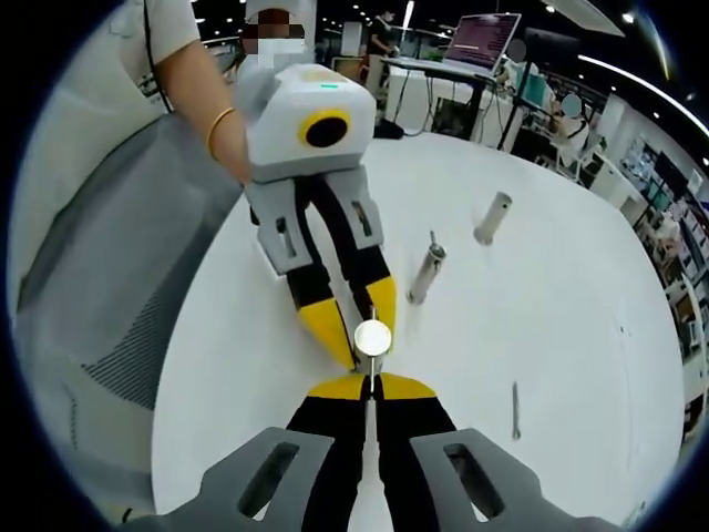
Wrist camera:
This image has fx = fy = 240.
Input: Which is nearer to us in this shot, point 484,316 or point 521,218?
Output: Closer: point 484,316
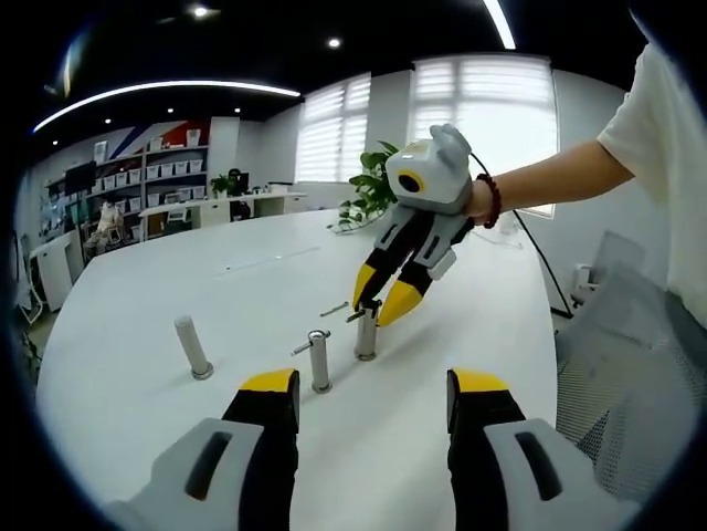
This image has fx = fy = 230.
Input: Which is nearer to us in this shot, point 272,205 or point 358,414?
Output: Closer: point 358,414
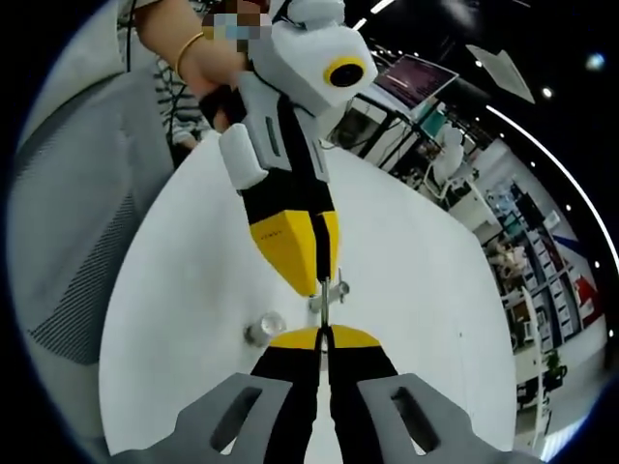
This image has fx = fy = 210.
Input: Which is nearer to us in this shot, point 225,314 or point 415,280?
Output: Closer: point 225,314
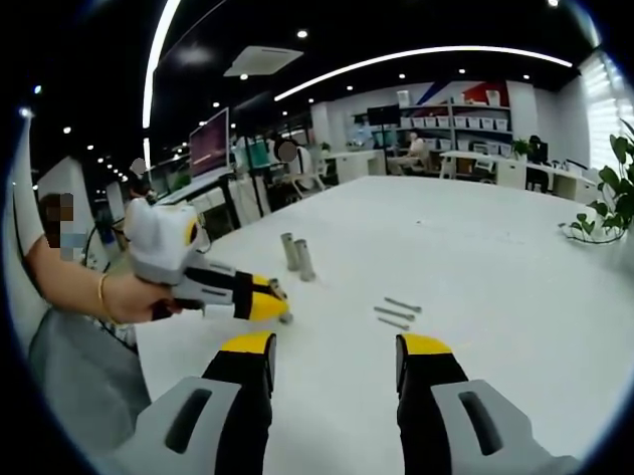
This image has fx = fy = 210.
Input: Which is nearer to us in this shot, point 445,267 or point 245,277?
Output: Closer: point 245,277
